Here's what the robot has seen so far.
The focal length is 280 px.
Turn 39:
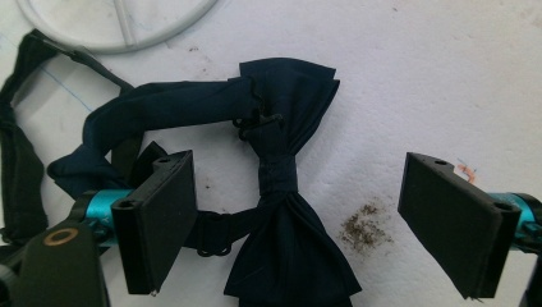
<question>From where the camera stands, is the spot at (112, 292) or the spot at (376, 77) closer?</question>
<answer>The spot at (112, 292).</answer>
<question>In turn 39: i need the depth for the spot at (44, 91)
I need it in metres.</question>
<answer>0.151 m.</answer>
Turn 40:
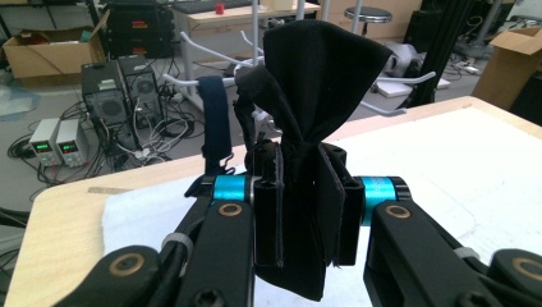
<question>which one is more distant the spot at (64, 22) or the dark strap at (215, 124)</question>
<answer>The spot at (64, 22).</answer>
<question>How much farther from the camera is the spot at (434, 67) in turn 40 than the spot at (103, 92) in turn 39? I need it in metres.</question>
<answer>1.242 m.</answer>
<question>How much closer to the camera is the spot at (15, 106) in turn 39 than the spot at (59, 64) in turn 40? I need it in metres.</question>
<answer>1.790 m.</answer>
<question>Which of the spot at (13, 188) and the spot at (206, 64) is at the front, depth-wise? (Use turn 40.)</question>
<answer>The spot at (13, 188).</answer>
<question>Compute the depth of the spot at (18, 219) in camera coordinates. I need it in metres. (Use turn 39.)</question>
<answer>0.118 m.</answer>
